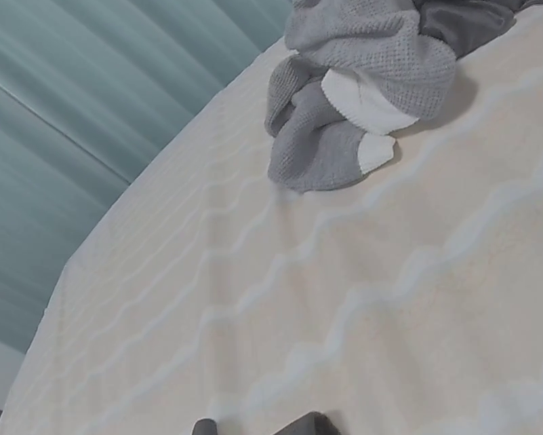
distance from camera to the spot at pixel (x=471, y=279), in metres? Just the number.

0.132

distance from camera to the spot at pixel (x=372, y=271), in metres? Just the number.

0.174

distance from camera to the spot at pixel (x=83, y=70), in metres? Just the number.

1.318

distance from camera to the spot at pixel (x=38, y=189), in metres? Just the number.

1.550

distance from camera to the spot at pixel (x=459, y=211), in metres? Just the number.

0.162

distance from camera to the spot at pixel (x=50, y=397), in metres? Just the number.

0.460

